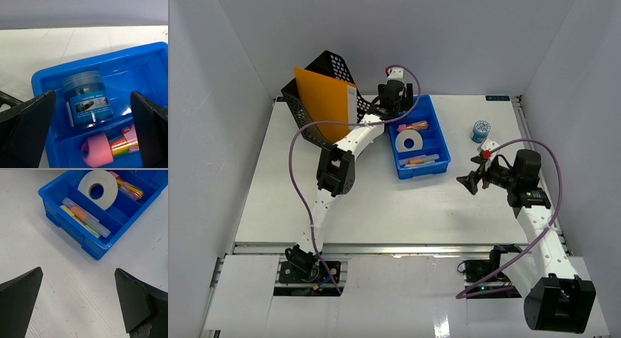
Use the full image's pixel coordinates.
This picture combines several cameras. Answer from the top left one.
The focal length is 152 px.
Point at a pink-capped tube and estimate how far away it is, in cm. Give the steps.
Pixel: (98, 150)
Endpoints: (105, 134), (114, 159)
Apparent span = √((114 − 105)² + (159 − 134)²) = 27 px
Real span ≈ 3.5 cm
Depth = focal length × real span ÷ apparent span = 152 × 3.5 ÷ 27 = 19.7 cm
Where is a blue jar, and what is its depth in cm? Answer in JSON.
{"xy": [87, 99], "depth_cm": 19.9}
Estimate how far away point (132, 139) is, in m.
0.211
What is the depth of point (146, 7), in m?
0.280
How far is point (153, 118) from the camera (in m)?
0.086
